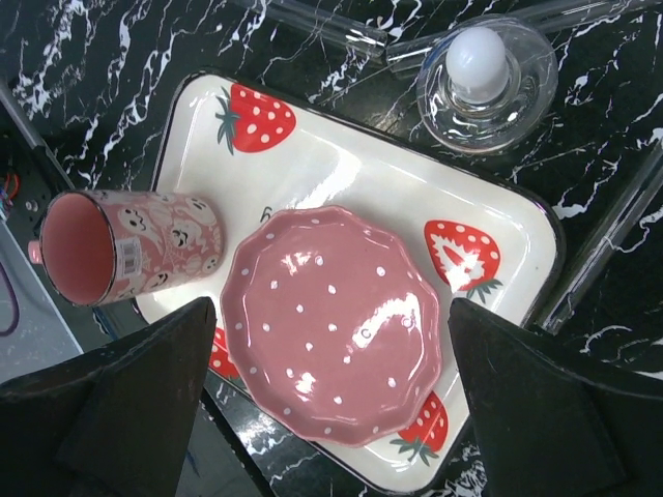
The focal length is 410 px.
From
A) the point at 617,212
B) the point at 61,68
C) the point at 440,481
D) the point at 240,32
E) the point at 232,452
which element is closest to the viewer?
the point at 617,212

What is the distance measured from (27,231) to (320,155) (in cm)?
42.3

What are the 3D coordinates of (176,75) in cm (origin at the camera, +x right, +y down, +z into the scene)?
(-15.3, -17.2, 38.9)

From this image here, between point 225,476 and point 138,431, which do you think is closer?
point 138,431

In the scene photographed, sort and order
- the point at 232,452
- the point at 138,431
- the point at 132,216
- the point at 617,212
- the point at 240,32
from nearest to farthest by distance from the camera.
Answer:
the point at 138,431 < the point at 617,212 < the point at 132,216 < the point at 240,32 < the point at 232,452

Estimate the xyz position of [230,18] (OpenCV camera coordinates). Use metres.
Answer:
(-0.093, -0.208, 0.356)

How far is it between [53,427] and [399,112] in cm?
29.1

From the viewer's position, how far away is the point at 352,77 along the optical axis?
1.040 ft

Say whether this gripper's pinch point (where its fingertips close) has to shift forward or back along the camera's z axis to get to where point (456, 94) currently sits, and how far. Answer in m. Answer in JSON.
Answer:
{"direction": "forward", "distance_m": 0.076}

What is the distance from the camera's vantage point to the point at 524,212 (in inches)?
10.40

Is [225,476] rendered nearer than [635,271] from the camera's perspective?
No

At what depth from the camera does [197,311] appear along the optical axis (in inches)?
5.09

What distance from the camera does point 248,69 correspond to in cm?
35.5

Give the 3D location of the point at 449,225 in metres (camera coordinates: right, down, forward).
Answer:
(0.083, -0.020, 0.295)

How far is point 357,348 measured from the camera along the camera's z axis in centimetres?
32.7

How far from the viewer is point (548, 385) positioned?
0.078 meters

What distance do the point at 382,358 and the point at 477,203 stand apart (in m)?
0.138

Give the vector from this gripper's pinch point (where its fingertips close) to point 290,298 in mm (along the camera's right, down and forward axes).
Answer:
(-37, 20, 199)

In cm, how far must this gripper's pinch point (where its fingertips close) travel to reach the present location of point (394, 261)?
16.3

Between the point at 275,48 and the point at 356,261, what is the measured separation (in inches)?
7.64

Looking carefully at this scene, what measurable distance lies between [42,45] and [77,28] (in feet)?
0.206

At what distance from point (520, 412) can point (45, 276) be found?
585 mm

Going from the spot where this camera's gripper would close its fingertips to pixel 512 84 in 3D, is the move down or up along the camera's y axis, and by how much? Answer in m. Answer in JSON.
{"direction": "up", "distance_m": 0.111}

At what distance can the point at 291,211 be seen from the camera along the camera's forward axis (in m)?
0.322

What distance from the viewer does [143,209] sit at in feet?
1.003

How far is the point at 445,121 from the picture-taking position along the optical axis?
24.6cm

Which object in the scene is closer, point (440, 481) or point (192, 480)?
point (440, 481)
